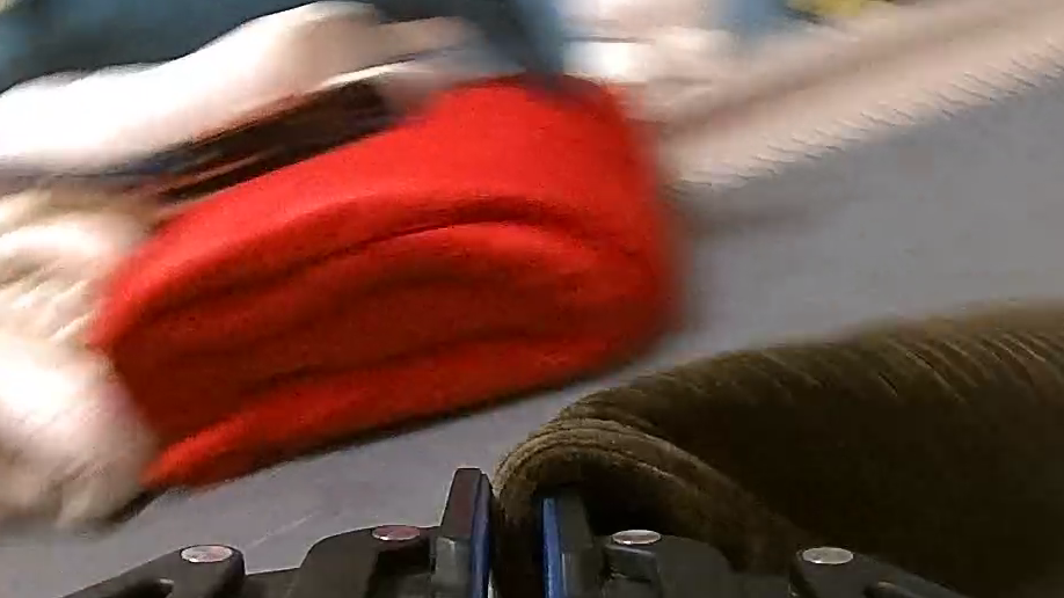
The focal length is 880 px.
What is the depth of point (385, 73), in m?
0.896
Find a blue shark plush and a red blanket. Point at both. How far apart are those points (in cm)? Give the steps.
Blue shark plush: at (72, 15), depth ≈ 107.7 cm
Red blanket: at (483, 250), depth ≈ 73.6 cm
Gap in the image plane ≈ 70.7 cm
Depth gap = 107.7 - 73.6 = 34.1 cm
Distance = √(gap in the image plane² + depth gap²) = √(70.7² + 34.1²) = 78.5 cm
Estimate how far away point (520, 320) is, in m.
0.777
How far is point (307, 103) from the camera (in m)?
0.902
